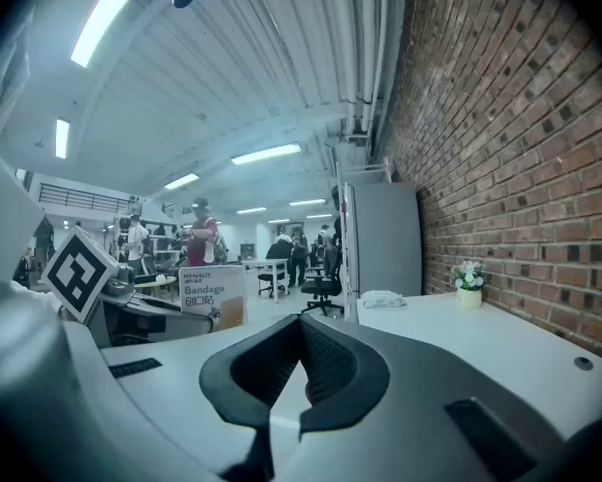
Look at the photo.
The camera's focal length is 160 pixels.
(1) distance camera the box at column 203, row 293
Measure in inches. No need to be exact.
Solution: 7 inches
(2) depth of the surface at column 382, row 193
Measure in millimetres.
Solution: 1064 millimetres
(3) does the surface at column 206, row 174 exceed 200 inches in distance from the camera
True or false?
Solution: False
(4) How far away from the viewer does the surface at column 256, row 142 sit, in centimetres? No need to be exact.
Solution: 229 centimetres
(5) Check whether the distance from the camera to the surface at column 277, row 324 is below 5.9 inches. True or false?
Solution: True
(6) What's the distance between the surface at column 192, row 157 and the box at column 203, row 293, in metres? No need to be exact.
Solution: 3.32 metres
